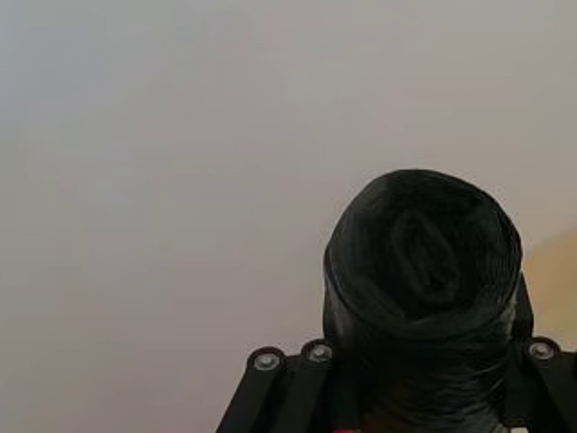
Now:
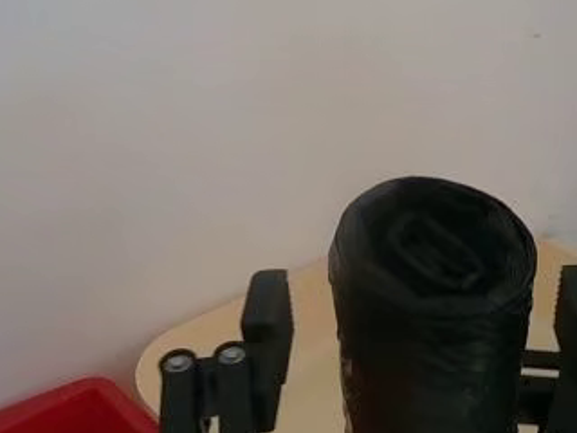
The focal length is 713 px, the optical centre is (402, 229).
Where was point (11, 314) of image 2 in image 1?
[242, 352]
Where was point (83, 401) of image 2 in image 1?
hidden
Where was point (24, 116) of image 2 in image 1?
[249, 180]
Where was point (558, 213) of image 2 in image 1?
out of view
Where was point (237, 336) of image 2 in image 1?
hidden
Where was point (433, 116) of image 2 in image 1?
[565, 136]
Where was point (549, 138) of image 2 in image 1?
out of view
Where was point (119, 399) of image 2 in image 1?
hidden
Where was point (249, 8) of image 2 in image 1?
[413, 62]
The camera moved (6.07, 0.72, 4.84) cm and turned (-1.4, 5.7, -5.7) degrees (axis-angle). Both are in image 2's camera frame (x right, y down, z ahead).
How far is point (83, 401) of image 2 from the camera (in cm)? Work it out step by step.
Match in image 1: hidden, so can't triangulate
Estimated depth ≈ 41.0 cm
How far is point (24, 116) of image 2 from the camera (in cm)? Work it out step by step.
Match in image 1: (249, 180)
Lens distortion: small
With the camera's turn undone = (249, 180) rotated by (1.4, -5.7, 5.7) degrees = (179, 142)
Disparity in x = 179 - 24 = 155 px
Pixels from centre = 179 - 402 = -223 px
Depth = (focal length · move right - pixels from centre · move ahead) / disparity = (713 · 6.07 - (-223) · 4.84) / 155 = (4327.91 - (-1079.32)) / 155 = 5407.23 / 155 = 34.9 cm
